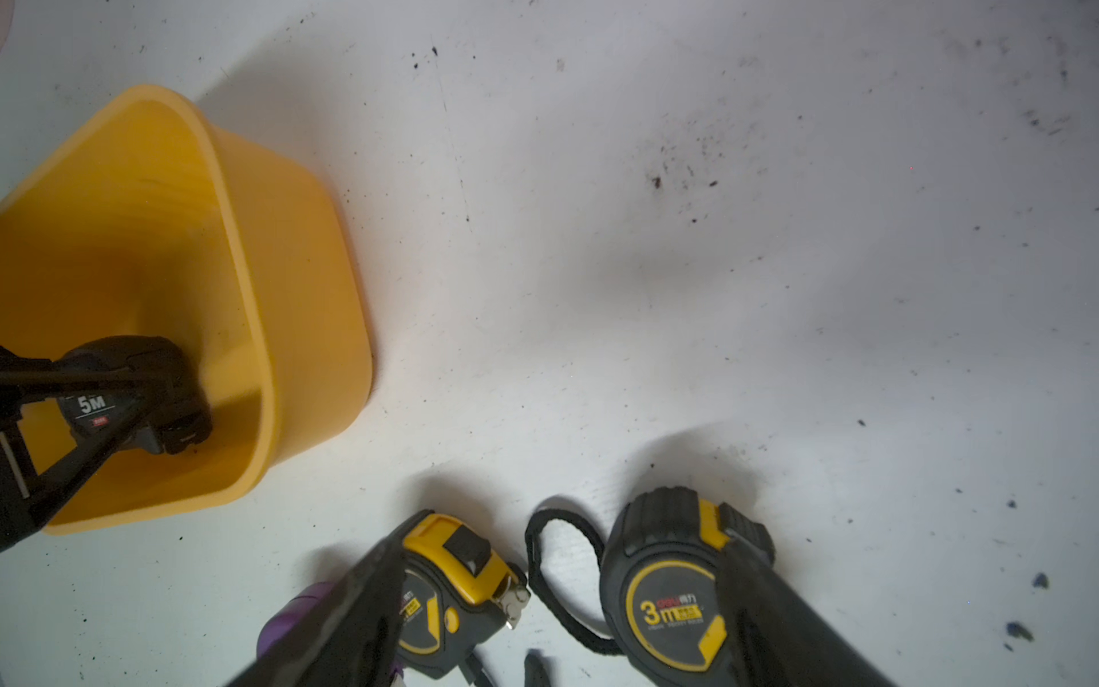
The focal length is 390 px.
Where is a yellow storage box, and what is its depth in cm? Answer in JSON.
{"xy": [169, 232], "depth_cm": 24.4}
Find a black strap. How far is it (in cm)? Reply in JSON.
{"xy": [601, 645], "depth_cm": 17.7}
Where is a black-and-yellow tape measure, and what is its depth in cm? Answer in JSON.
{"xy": [669, 535], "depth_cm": 13.1}
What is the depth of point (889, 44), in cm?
12.7
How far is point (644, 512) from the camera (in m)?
0.14
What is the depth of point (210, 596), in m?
0.28
